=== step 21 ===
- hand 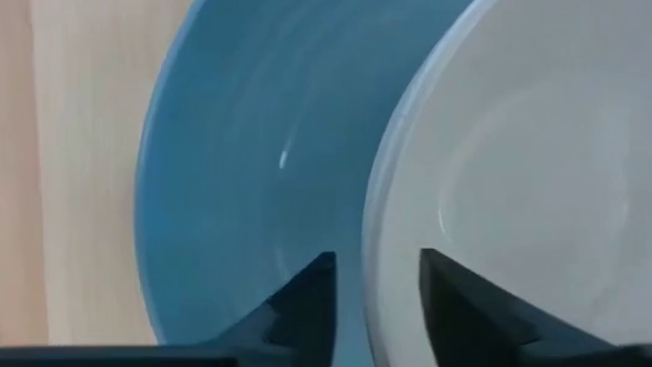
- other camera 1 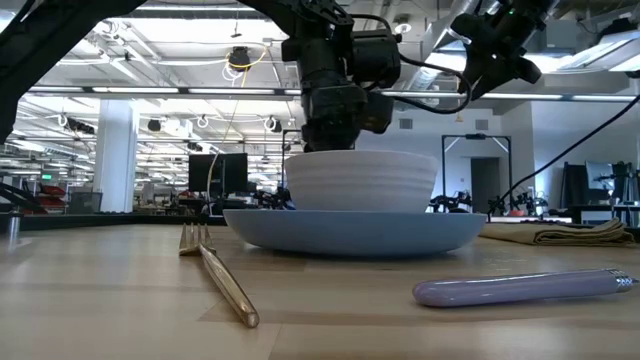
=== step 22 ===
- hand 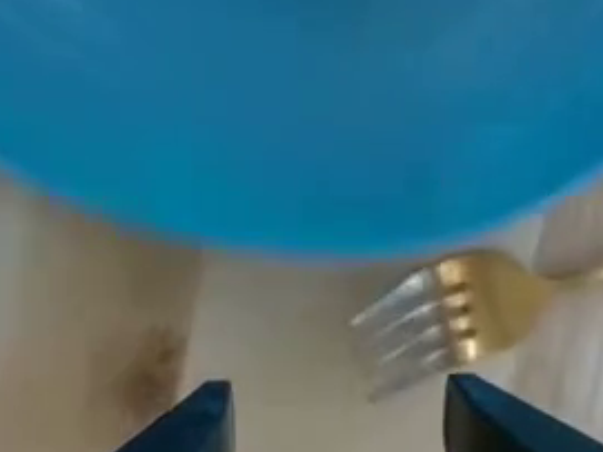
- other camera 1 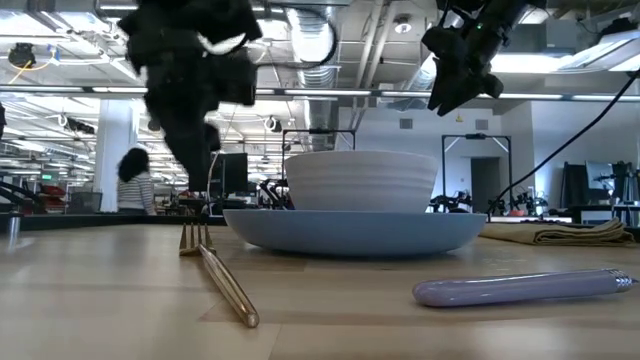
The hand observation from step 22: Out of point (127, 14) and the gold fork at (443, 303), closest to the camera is point (127, 14).
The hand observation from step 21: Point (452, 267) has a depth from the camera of 9.1 centimetres.
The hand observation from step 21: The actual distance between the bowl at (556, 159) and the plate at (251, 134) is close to 10.1 centimetres.
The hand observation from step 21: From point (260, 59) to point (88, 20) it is 6.1 centimetres.
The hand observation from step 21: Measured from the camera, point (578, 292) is 13.2 centimetres away.
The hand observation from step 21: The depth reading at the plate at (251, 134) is 13.0 centimetres.
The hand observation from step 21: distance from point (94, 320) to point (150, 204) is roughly 6.7 centimetres
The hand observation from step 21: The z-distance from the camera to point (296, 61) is 12.9 centimetres.
